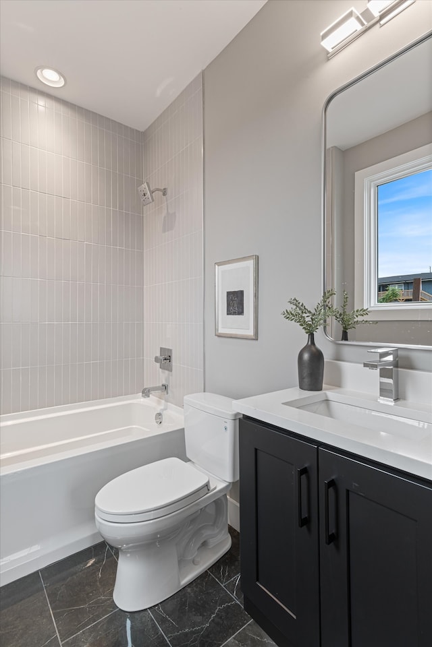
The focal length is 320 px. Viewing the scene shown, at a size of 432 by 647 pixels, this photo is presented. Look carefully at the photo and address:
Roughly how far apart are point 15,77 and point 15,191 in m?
0.73

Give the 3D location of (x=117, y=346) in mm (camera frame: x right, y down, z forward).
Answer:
(-809, 191, 2648)

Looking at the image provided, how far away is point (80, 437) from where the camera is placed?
233cm

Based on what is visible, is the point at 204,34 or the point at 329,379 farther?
the point at 204,34

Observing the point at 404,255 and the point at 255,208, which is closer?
the point at 404,255

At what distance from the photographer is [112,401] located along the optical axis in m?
2.56

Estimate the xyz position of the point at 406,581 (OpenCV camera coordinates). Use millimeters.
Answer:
(414, 560, 702)

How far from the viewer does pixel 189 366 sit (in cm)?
220

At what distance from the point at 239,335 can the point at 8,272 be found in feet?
5.27

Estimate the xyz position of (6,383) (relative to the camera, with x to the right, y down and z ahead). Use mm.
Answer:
(-1383, 394, 2137)

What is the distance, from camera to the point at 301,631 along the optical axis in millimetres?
965

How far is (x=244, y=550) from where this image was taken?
3.86ft

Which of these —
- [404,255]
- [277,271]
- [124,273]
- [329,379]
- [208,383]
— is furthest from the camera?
[124,273]

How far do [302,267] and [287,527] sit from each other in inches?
39.8

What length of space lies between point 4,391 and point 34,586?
1154 mm

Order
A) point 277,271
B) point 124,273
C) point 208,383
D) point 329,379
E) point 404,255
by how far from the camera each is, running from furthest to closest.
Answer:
point 124,273 > point 208,383 > point 277,271 > point 329,379 > point 404,255

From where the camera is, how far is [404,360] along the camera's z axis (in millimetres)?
1127

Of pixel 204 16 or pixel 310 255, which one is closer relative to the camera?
pixel 310 255

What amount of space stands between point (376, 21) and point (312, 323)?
112cm

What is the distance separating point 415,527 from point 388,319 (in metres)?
0.68

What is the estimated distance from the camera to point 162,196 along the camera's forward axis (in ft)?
8.23

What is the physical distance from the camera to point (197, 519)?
156 cm

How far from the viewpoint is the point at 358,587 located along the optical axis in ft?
2.62
